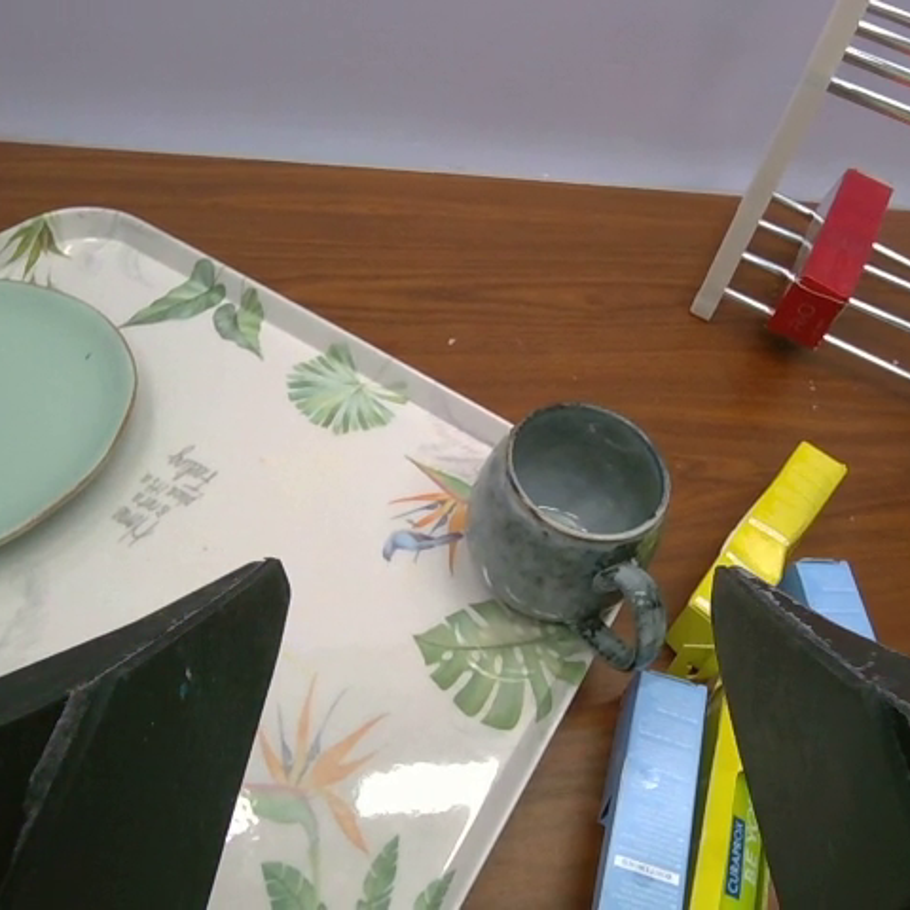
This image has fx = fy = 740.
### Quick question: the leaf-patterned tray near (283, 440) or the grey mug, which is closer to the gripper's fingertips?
The grey mug

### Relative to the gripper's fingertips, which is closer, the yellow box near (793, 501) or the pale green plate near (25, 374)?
The yellow box

